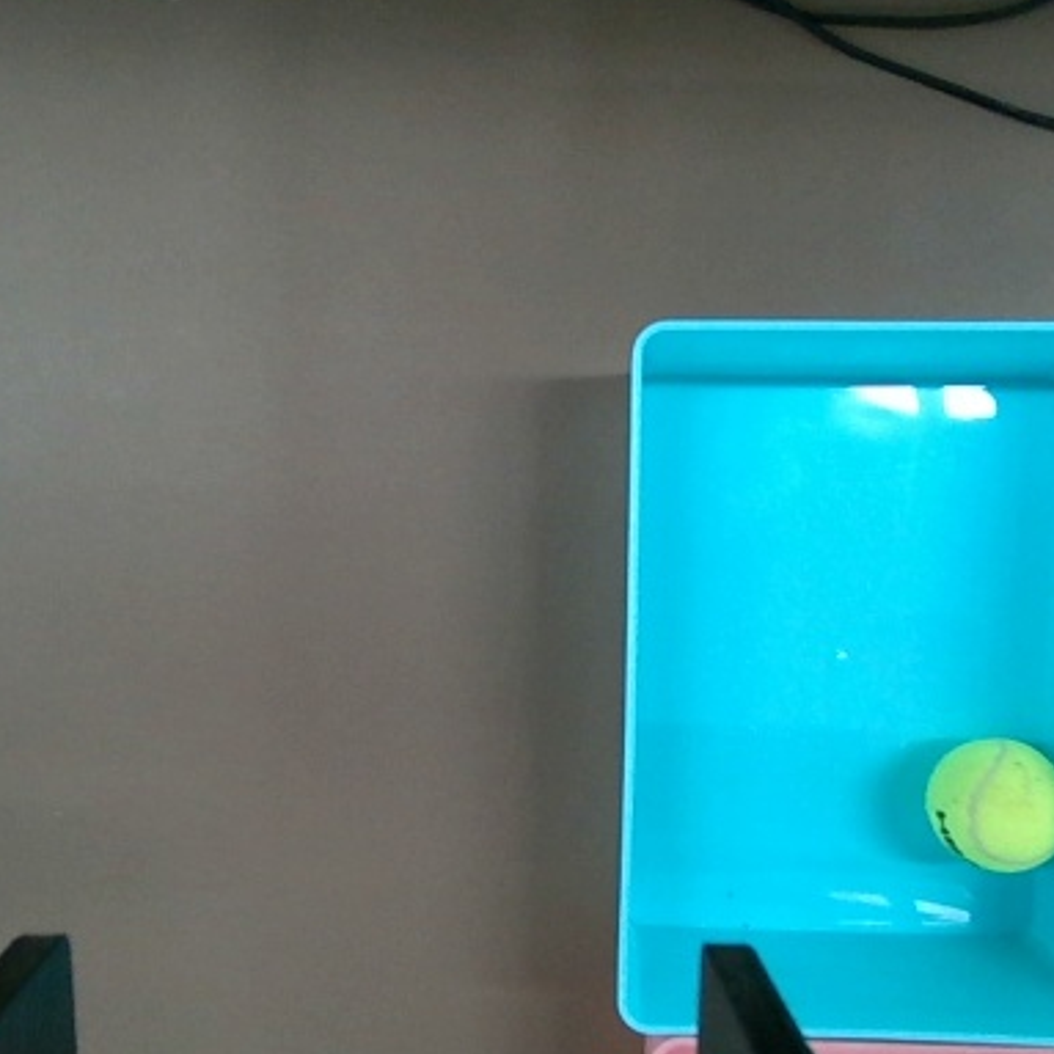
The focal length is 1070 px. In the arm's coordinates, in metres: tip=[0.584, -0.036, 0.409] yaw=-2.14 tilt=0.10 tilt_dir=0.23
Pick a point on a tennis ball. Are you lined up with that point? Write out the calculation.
Tennis ball: at (994, 796)
Where the gripper would land: (496, 655)
Error right in the picture ≈ 0.242 m
Error up in the picture ≈ -0.065 m
Picture right, in the arm's axes = (cos(yaw), sin(yaw)) = (cos(-2.14), sin(-2.14)) = (-0.539, -0.842)
Picture up, in the arm's axes = (-sin(yaw), cos(yaw)) = (0.842, -0.539)
Move = error right * picture right + error up * picture up = 0.242 * (-0.539, -0.842) + (-0.065) * (0.842, -0.539) = (-0.185, -0.169) m
New position = tip + move = (0.584, -0.036) + (-0.185, -0.169) = (0.399, -0.205) m
Length of the move = sqrt((-0.185)^2 + (-0.169)^2) = 0.251 m
Lined up (within 0.02 m)? 0.251 >= 0.02, so no
